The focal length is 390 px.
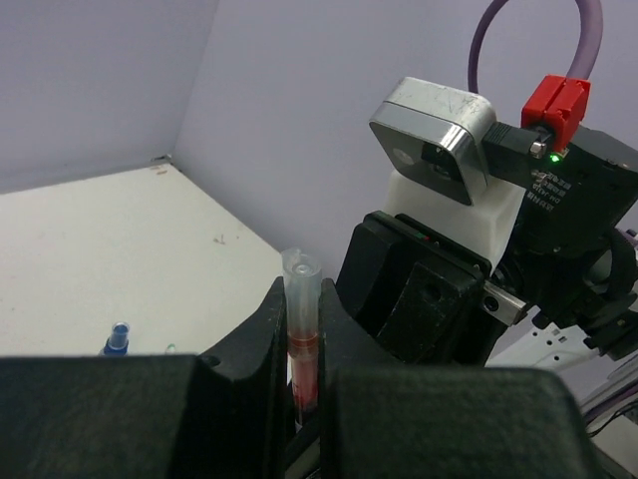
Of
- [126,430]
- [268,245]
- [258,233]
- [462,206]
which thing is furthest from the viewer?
[258,233]

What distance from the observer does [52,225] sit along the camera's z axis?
627 millimetres

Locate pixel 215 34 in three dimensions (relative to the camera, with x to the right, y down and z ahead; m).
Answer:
(-0.234, -0.444, 0.824)

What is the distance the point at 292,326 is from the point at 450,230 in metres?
0.078

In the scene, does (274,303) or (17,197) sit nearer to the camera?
(274,303)

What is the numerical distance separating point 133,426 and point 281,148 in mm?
832

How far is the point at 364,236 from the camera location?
167 millimetres

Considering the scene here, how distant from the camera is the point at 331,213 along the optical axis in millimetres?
828

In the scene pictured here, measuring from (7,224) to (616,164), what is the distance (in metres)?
0.745

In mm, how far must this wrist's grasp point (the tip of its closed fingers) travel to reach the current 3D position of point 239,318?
546

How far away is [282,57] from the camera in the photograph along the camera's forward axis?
0.773 metres

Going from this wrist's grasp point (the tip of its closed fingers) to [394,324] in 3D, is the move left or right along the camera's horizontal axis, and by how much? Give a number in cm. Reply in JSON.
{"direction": "right", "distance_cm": 3.6}

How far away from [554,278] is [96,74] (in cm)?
76.3

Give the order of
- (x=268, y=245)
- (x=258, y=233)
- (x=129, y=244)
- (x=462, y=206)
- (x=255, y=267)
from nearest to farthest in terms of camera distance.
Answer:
(x=462, y=206) < (x=129, y=244) < (x=255, y=267) < (x=268, y=245) < (x=258, y=233)

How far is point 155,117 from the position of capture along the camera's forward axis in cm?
85.3

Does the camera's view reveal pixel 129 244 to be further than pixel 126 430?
Yes

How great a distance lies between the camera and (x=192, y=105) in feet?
2.972

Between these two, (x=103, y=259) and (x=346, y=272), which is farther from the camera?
(x=103, y=259)

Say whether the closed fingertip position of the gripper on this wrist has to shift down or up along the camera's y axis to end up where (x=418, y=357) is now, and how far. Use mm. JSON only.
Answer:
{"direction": "down", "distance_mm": 20}

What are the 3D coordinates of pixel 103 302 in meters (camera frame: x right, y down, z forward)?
(-0.326, 0.089, 0.565)

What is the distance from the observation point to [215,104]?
0.877 meters

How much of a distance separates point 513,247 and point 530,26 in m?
0.535

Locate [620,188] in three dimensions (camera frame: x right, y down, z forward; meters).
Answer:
(0.133, -0.024, 0.173)

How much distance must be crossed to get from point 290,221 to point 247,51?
1.202ft

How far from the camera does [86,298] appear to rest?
21.91 inches

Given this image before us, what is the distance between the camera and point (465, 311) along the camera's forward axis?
149 mm

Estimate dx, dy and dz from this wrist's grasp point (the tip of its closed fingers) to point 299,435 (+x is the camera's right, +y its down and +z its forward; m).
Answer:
(-0.002, 0.051, 0.004)
